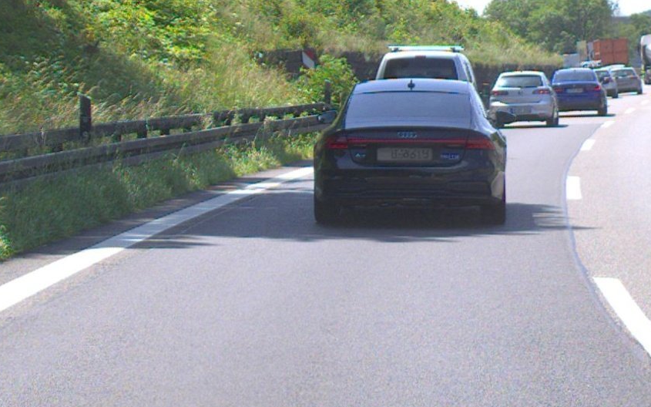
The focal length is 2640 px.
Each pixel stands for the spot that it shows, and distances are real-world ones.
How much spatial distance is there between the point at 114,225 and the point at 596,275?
6798 mm

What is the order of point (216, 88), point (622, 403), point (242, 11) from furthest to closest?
point (242, 11)
point (216, 88)
point (622, 403)

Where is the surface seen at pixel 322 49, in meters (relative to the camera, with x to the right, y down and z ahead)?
(-0.06, -3.22, 55.54)

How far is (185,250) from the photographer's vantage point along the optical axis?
2206cm

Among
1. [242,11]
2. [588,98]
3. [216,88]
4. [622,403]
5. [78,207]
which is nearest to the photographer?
[622,403]

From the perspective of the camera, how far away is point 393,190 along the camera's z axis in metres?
24.3

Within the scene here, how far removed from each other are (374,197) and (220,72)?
2439cm

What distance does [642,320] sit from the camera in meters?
16.3

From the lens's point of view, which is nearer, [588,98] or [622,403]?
[622,403]

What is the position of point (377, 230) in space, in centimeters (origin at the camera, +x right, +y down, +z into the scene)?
(50, 25, 2490)

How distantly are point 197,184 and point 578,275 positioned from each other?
40.6ft

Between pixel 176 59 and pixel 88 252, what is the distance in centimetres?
2695

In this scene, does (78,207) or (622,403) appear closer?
(622,403)

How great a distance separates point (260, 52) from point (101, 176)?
27028 millimetres

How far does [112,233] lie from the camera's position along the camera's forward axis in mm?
24182

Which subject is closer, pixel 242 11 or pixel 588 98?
pixel 242 11

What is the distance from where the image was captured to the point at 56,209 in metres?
23.0

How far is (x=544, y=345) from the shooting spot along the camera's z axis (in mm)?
14720

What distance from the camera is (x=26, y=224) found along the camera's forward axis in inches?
862

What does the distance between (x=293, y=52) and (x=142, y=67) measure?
922 cm

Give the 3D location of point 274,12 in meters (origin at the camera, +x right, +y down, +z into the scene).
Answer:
(-1.15, -4.30, 59.77)

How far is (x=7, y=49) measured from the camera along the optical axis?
4330 cm

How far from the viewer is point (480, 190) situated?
24344mm
